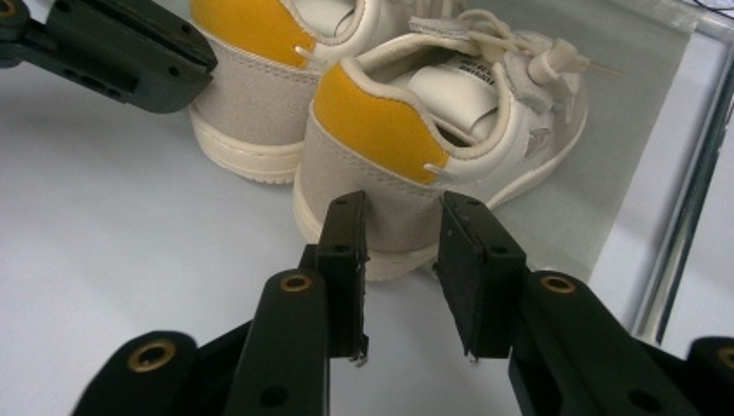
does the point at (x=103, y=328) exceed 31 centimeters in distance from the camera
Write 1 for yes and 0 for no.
0
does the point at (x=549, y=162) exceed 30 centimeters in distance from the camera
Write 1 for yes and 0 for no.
0
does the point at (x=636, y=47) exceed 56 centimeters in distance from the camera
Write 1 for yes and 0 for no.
0
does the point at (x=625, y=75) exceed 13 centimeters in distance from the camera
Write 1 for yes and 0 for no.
1
